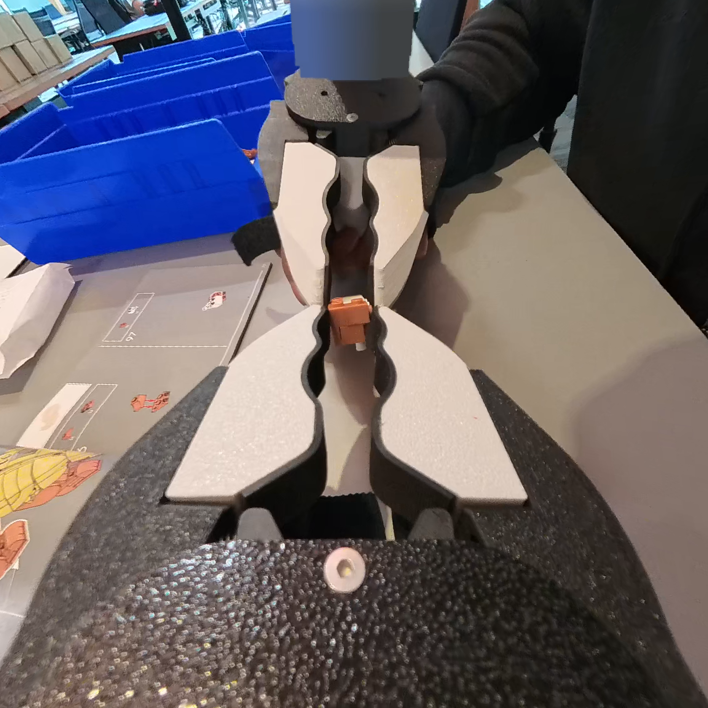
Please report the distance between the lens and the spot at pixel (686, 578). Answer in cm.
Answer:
13.6cm
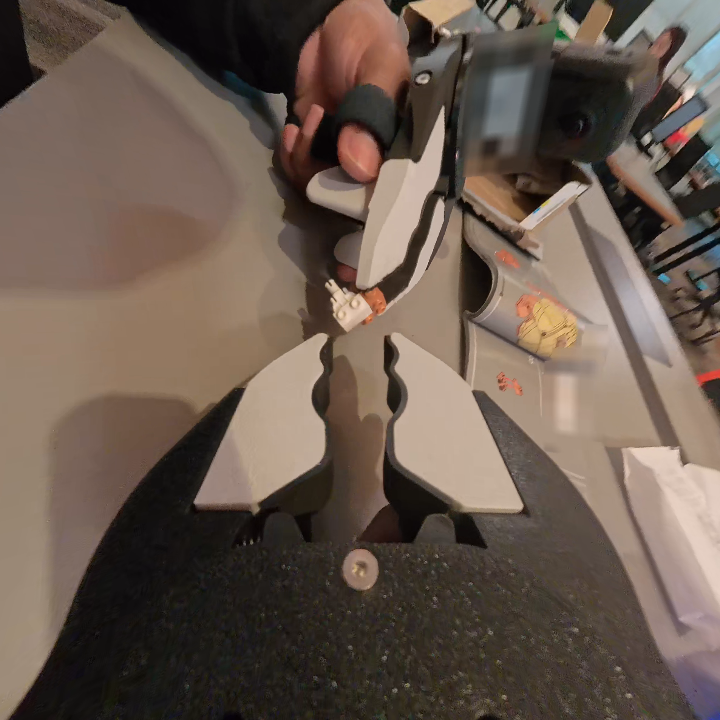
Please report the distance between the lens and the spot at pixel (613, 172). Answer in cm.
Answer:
188.3cm
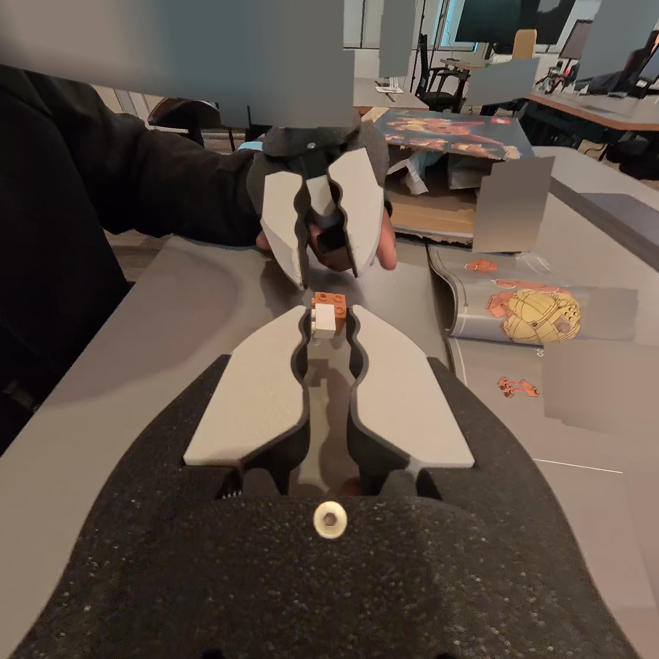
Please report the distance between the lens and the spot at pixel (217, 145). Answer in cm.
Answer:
313.6cm
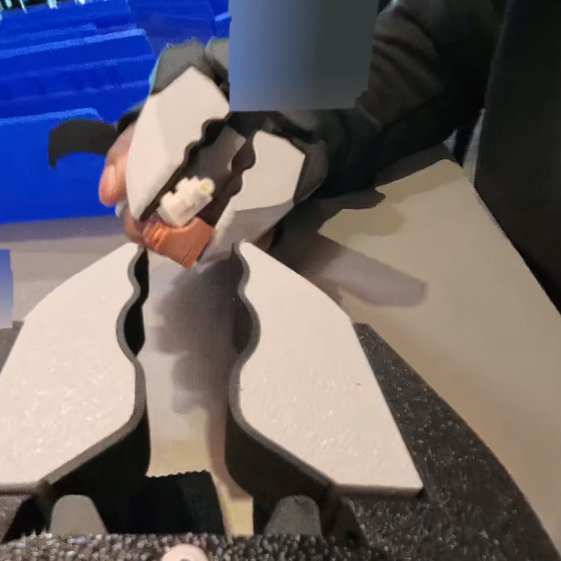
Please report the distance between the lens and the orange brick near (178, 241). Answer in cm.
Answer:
13.2cm
